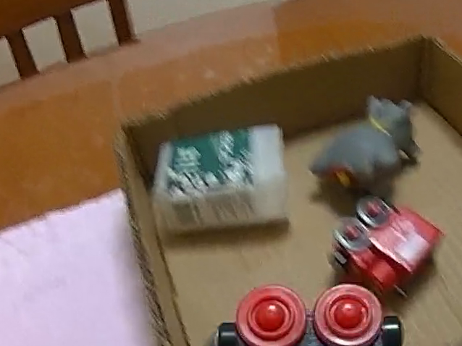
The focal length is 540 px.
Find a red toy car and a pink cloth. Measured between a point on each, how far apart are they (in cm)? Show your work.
Red toy car: pixel (386, 245), depth ≈ 30.0 cm
Pink cloth: pixel (27, 310), depth ≈ 33.5 cm
Offset in the image plane ≈ 24.2 cm
Depth offset = 33.5 − 30.0 = 3.5 cm
Straight-line distance = √(offset in the image plane² + depth offset²) = √(24.2² + 3.5²) = 24.5 cm
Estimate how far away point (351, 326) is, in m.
0.130
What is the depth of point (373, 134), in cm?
34.8
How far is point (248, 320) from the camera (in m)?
0.130
